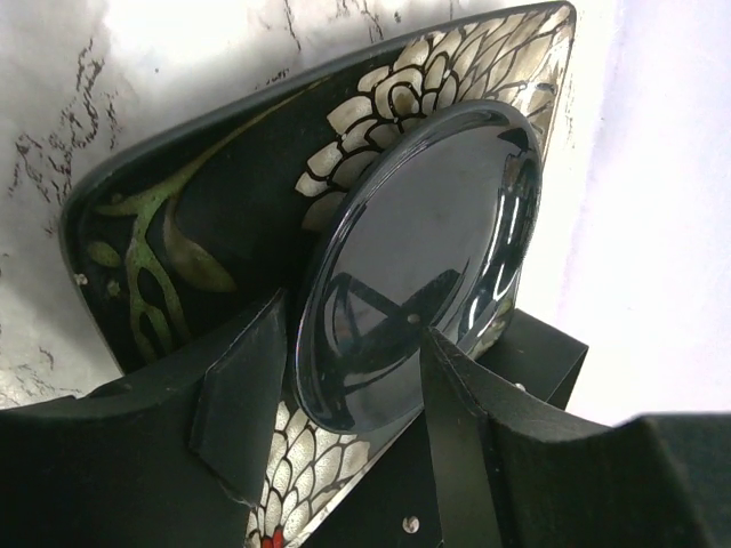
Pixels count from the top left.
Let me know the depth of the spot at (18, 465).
3.4 centimeters.
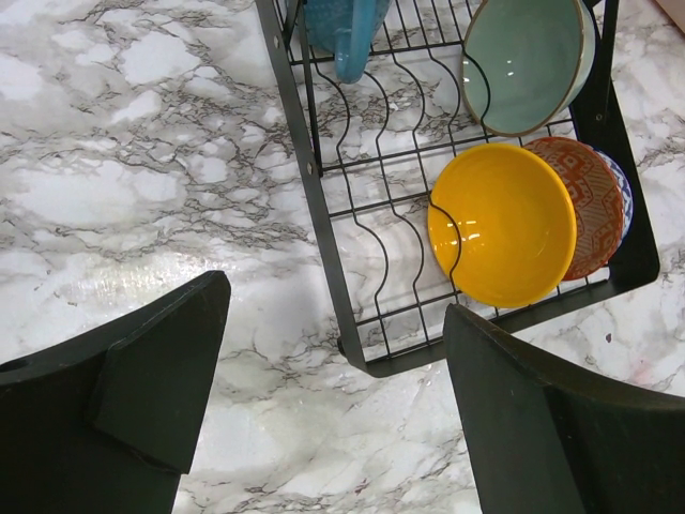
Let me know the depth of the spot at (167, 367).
10.6 centimeters.
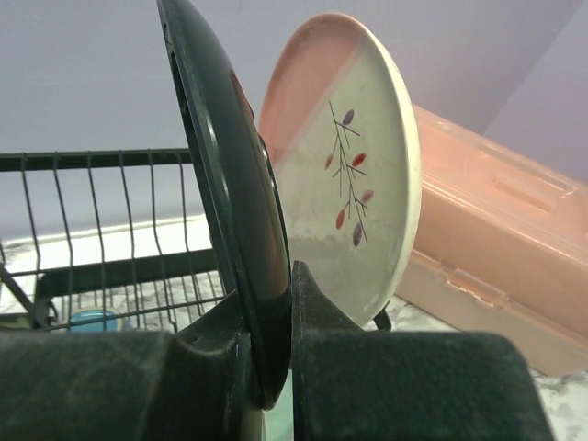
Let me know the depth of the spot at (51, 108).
39.0 centimeters.
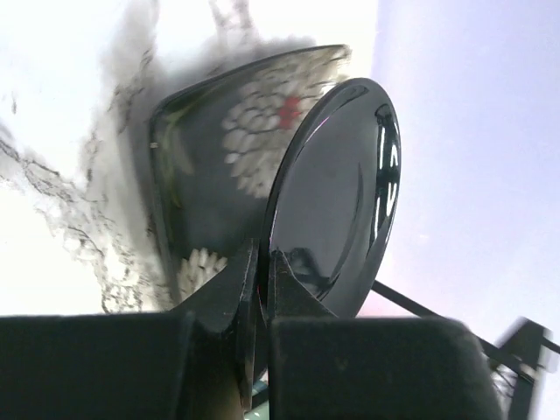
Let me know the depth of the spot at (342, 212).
20.2 centimeters.
